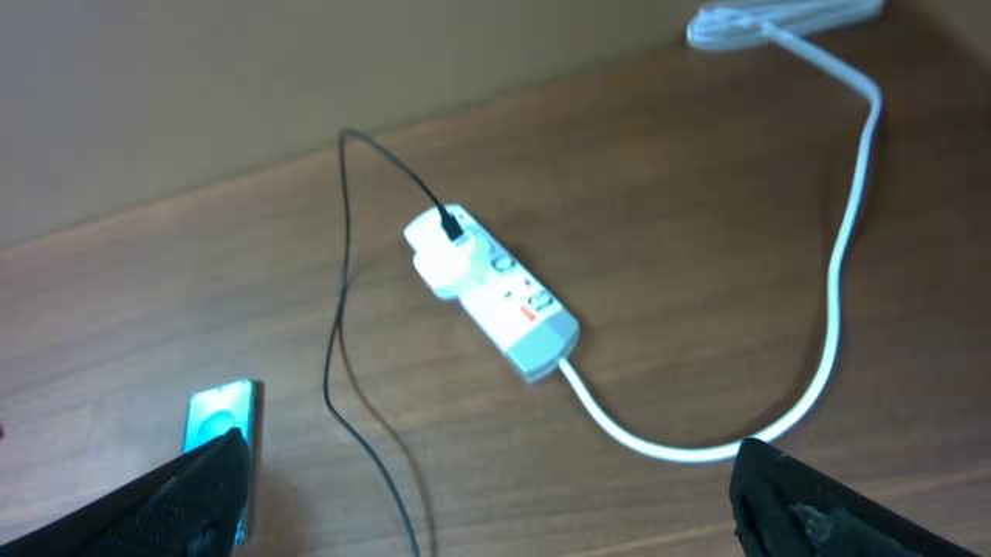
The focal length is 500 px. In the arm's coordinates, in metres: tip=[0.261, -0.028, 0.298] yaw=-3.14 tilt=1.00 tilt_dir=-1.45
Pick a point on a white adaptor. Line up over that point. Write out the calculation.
White adaptor: pixel (473, 273)
Going straight down, the gripper lands at: (572, 555)
Error right in the picture ≈ -0.071 m
Error up in the picture ≈ 0.222 m
Picture right, in the arm's axes = (cos(yaw), sin(yaw)) = (cos(-3.14), sin(-3.14)) = (-1.000, -0.002)
Picture up, in the arm's axes = (-sin(yaw), cos(yaw)) = (0.002, -1.000)
Move = error right * picture right + error up * picture up = -0.071 * (-1.000, -0.002) + 0.222 * (0.002, -1.000) = (0.071, -0.222) m
Target = tip + move = (0.261, -0.028) + (0.071, -0.222) = (0.332, -0.250) m
Distance to move = sqrt(0.071^2 + (-0.222)^2) = 0.233 m
Lined up to begin with (within 0.02 m)? 0.233 >= 0.02, so no
